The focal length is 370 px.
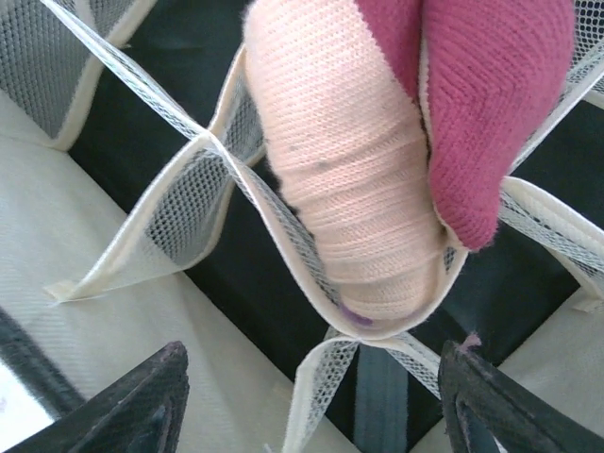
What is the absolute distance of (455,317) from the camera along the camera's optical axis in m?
0.19

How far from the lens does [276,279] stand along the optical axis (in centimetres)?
19.1

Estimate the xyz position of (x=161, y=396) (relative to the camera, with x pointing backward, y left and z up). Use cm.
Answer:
(-7.8, 3.1, -3.6)

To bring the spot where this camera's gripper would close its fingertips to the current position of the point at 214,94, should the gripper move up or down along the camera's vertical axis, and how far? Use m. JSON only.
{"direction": "up", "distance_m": 0.104}

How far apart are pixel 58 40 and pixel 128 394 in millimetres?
203

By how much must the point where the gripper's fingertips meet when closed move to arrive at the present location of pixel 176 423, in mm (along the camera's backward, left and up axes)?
(9, 32, -11)

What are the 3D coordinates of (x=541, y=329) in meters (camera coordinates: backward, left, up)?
(-0.183, -0.118, -0.051)

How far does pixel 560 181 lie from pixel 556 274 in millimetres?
47

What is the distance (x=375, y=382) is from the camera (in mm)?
188

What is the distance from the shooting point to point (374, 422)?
0.619ft

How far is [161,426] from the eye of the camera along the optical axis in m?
0.08

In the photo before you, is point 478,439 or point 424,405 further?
point 424,405

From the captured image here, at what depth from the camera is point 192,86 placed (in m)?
0.19

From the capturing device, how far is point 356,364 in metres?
0.19

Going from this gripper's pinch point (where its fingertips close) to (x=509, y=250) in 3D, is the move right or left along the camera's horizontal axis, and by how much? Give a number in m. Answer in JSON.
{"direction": "right", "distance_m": 0.100}

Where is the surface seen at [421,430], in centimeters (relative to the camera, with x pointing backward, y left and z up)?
(-18.8, -5.9, -10.5)

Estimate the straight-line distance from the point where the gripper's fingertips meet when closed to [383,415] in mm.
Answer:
119

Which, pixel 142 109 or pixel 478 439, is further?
pixel 142 109

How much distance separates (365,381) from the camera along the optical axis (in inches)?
7.40

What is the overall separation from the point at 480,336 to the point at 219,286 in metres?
0.14

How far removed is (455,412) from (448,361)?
0.01 meters

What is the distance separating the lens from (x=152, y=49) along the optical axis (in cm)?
19.5

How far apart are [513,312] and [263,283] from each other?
12.8 cm

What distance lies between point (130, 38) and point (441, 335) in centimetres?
22.5

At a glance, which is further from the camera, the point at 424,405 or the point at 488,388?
the point at 424,405
